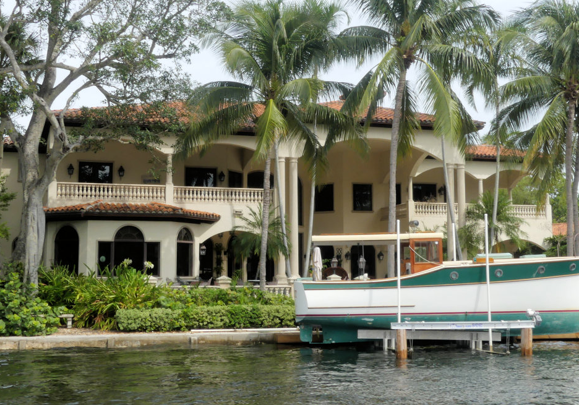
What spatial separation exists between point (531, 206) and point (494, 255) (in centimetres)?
1612

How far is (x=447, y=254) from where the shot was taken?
27.9 m

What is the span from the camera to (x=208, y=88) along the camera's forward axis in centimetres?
2354

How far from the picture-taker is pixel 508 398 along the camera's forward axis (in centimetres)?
1105

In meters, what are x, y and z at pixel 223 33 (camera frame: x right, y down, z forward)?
(-2.29, -5.81, 23.48)

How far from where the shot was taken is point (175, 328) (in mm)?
19440

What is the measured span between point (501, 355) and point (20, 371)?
35.2ft

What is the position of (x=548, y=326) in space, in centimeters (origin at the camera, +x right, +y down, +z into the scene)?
(638, 304, 1684)

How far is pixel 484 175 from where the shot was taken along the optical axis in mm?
31360

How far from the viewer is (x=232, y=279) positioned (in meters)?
24.1

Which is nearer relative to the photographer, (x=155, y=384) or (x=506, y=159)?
(x=155, y=384)

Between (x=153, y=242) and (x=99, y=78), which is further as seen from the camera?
(x=153, y=242)

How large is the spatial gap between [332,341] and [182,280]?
8272 millimetres

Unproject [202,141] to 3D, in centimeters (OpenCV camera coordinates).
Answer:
(-318, -222, 2511)

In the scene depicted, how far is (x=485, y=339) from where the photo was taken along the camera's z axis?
17.1m

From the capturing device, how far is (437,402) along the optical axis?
10.7 meters

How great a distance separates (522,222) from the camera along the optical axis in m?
28.8

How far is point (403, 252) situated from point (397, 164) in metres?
14.1

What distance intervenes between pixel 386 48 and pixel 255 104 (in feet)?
17.4

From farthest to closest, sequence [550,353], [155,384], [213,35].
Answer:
[213,35] → [550,353] → [155,384]

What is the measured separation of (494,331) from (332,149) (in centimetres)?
1661

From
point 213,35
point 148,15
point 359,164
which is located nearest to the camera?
point 148,15

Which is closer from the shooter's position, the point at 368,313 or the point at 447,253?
the point at 368,313
